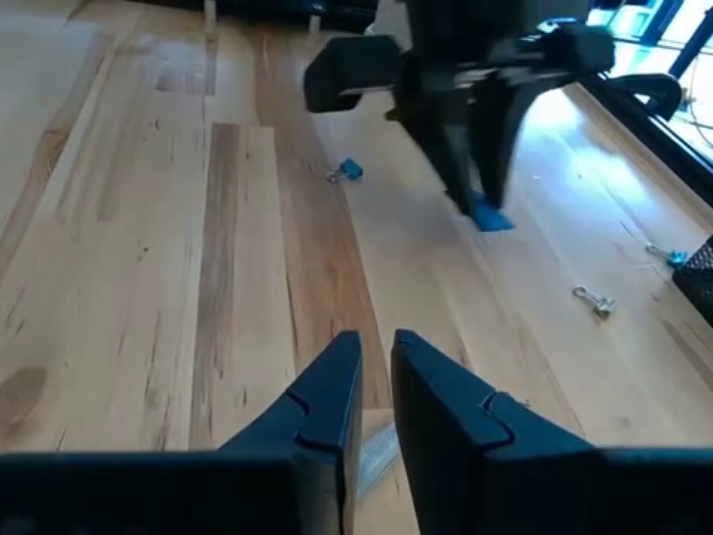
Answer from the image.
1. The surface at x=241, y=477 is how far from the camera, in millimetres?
34 millimetres.
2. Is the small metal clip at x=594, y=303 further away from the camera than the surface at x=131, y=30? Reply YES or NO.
NO.
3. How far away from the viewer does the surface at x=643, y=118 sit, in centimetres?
49.2 centimetres.
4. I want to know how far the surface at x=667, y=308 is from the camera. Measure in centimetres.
30.6 centimetres.
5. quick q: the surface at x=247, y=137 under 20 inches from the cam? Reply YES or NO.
YES.
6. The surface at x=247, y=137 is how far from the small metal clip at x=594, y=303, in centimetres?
25.2 centimetres.
